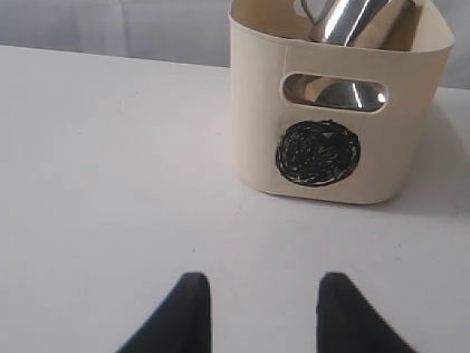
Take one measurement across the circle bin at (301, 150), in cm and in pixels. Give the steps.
True size: about 15.5 cm
Edges: (232, 74), (432, 97)
Size in pixels = sqrt((432 - 232)^2 + (97 - 74)^2) = 201 px
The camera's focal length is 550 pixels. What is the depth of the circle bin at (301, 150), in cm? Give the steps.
Distance from the camera = focal length * true size / size in pixels = 550 * 15.5 / 201 = 42.4 cm
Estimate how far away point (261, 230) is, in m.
0.434
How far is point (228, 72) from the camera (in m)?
0.718
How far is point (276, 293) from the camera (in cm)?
37.4
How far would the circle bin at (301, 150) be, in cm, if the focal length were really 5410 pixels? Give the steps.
Distance from the camera = focal length * true size / size in pixels = 5410 * 15.5 / 201 = 417.2 cm
